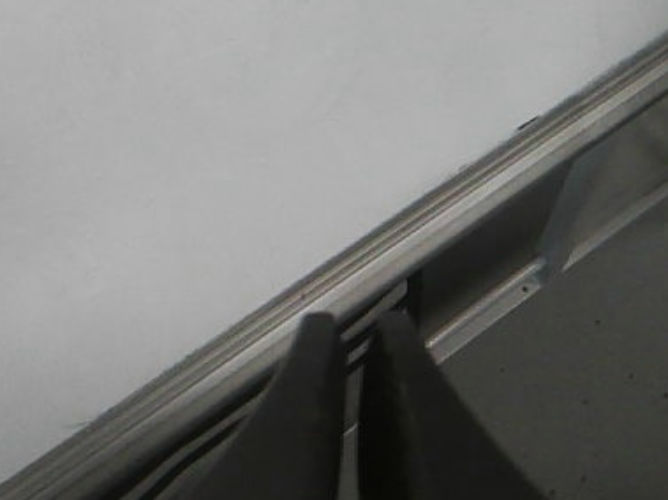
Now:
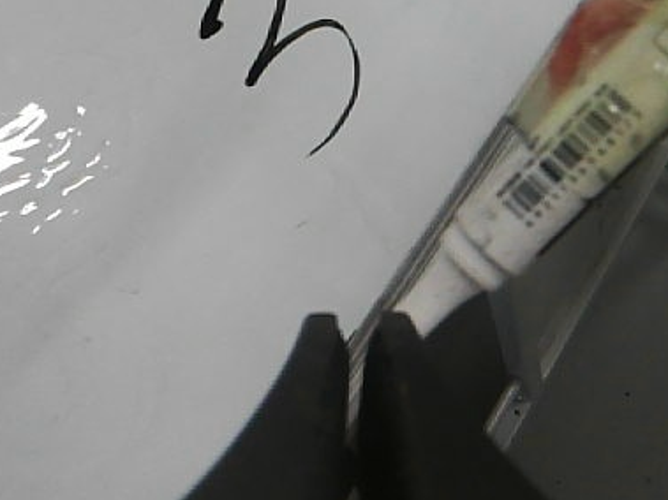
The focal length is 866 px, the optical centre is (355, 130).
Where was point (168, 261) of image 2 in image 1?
out of view
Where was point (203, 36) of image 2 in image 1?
out of view
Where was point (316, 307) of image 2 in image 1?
[515, 74]
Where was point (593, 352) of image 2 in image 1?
[581, 274]
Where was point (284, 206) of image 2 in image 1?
out of view
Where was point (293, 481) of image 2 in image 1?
on the gripper
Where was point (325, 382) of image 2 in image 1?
on the gripper
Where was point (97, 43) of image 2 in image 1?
out of view
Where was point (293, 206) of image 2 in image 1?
out of view
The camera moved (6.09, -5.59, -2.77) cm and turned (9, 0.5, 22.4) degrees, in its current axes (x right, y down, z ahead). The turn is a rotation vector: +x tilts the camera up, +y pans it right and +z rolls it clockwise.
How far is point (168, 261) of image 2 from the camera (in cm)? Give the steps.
Match in image 1: out of view, so can't triangulate
Depth ≈ 28.1 cm
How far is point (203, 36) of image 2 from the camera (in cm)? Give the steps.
Match in image 1: out of view, so can't triangulate
Depth ≈ 29.2 cm
